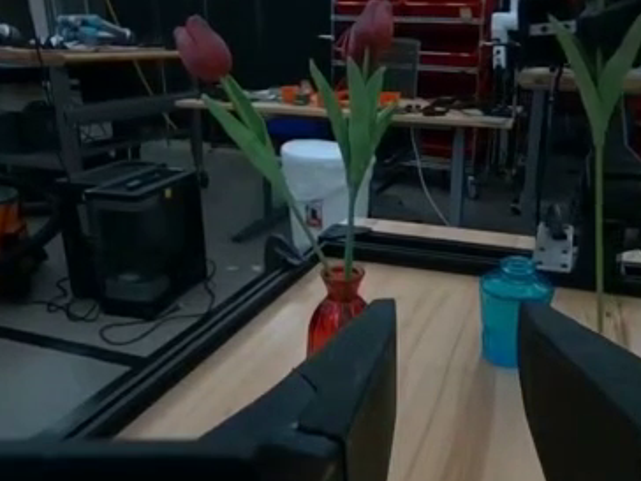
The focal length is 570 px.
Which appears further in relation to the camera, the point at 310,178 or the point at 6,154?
the point at 6,154

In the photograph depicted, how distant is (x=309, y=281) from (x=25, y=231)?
235.2 cm

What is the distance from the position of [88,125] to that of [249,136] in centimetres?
362.0

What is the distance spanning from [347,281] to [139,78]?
370.8cm

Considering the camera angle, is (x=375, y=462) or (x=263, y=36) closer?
(x=375, y=462)

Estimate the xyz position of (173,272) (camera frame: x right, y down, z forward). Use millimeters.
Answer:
(-611, 134, 2556)

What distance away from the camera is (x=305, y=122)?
3169mm

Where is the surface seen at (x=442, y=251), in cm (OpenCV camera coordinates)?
(17.2, 1.5, 78.3)

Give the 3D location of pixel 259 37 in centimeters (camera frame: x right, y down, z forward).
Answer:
(-44.8, -154.7, 444.6)

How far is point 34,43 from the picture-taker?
11.511 ft

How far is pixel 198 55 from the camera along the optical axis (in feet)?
1.43

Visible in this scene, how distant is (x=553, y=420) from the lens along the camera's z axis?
8.3 cm

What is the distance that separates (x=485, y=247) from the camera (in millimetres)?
768

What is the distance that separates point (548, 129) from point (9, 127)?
9.729 ft

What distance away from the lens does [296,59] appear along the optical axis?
431.4cm

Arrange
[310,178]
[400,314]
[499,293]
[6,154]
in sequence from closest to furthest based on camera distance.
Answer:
1. [499,293]
2. [400,314]
3. [310,178]
4. [6,154]

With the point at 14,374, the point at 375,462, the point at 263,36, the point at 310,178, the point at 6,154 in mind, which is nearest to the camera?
the point at 375,462

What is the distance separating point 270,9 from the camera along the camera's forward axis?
441.2cm

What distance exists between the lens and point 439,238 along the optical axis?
853mm

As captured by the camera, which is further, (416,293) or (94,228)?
(94,228)

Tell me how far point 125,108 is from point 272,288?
3.29 meters

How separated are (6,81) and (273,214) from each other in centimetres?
164.5

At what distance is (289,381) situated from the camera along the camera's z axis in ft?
0.24
